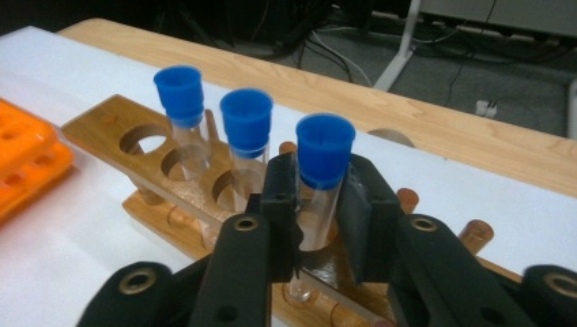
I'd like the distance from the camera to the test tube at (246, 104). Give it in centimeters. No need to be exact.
9 centimeters
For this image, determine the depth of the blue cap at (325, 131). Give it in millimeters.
71 millimeters
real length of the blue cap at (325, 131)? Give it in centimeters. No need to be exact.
2 centimeters
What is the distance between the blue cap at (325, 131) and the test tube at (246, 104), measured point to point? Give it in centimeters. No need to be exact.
3 centimeters
